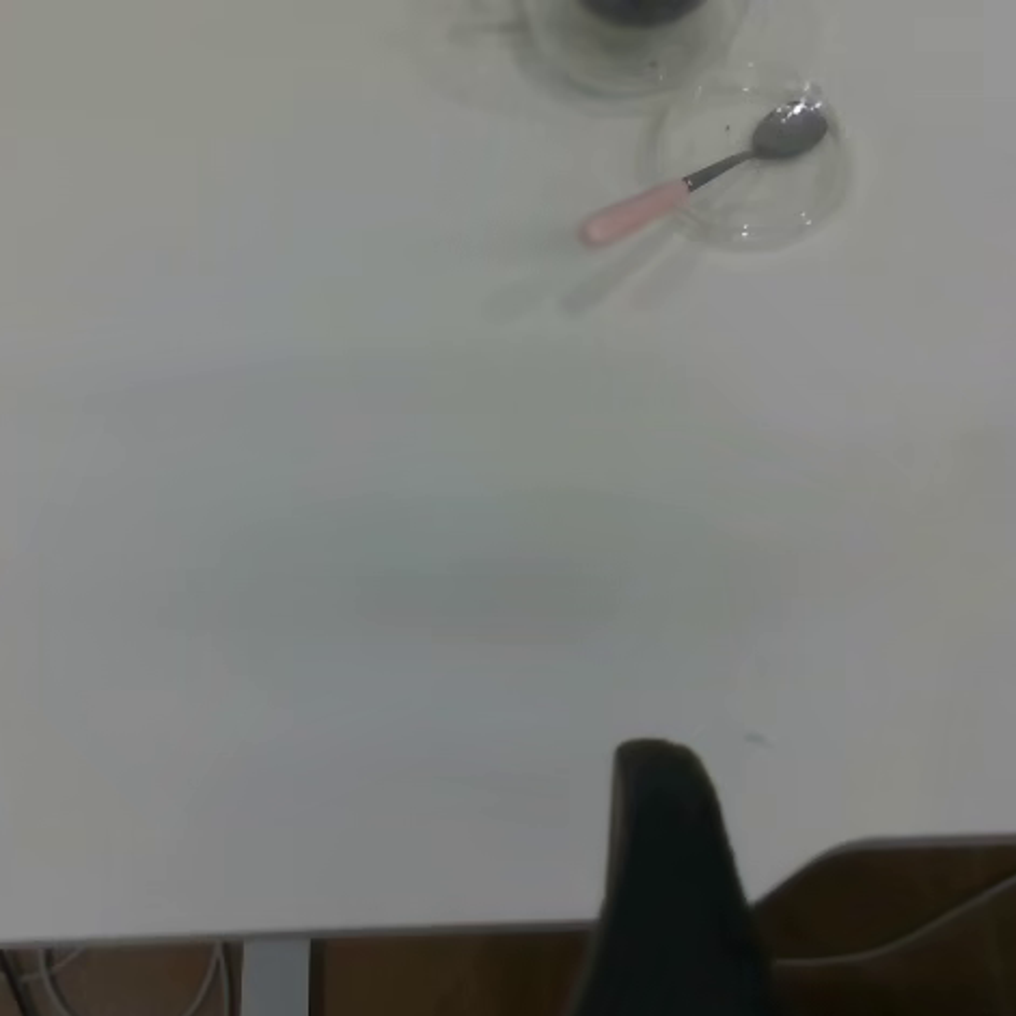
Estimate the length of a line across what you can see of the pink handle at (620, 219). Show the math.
Actual size ≈ 5.2 cm
Endpoints: (583, 238), (688, 186)
Size in the image = sqrt((688 - 583)^2 + (238 - 186)^2) = 117 px
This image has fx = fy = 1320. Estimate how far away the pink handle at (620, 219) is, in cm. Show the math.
Depth = focal length * actual size / size in the image = 1320 * 5.2 / 117 = 58.7 cm
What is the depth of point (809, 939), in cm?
119.0
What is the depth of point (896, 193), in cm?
57.2
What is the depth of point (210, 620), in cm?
49.5
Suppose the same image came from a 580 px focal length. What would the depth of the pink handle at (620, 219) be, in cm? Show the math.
Depth = focal length * actual size / size in the image = 580 * 5.2 / 117 = 25.8 cm
